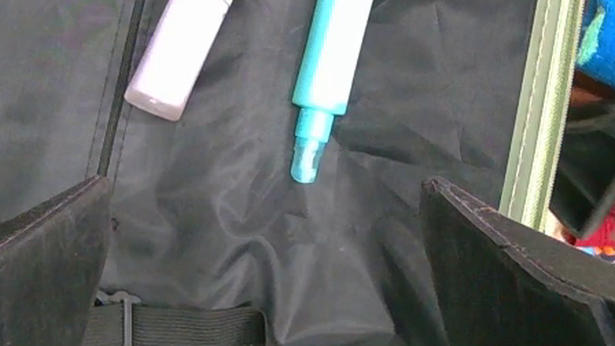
(1) To widen the gap between the teal spray bottle at <341, 11> and the pale lilac bottle at <192, 18> by moving only the pale lilac bottle at <192, 18>, should it be shoved right or left in the image?
Solution: Left
(2) To give the pale lilac bottle at <192, 18> more sideways clearance from the teal spray bottle at <341, 11>, which way should the pale lilac bottle at <192, 18> be slid in the image, right or left?
Solution: Left
